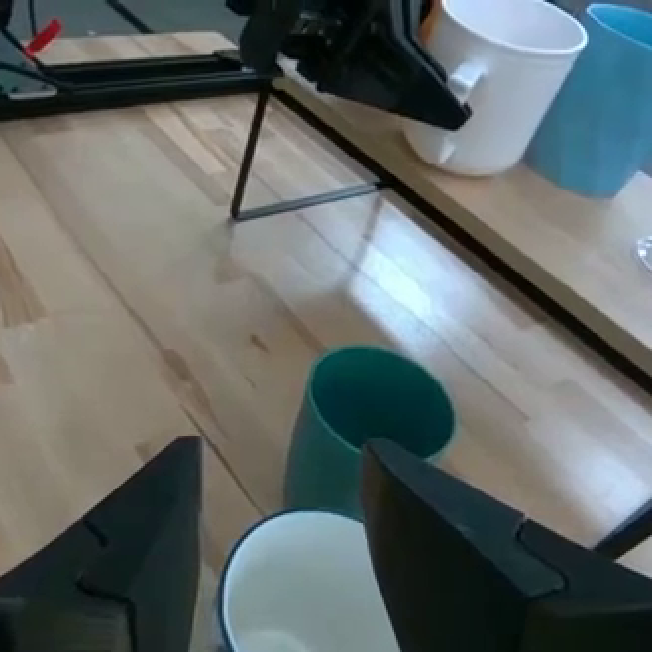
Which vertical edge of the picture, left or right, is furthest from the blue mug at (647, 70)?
left
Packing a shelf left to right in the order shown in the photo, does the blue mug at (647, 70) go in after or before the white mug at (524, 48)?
after
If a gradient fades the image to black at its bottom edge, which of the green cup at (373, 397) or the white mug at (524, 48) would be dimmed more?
the green cup
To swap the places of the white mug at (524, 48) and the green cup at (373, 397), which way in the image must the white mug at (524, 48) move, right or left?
left
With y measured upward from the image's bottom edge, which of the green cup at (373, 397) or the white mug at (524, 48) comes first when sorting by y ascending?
the green cup
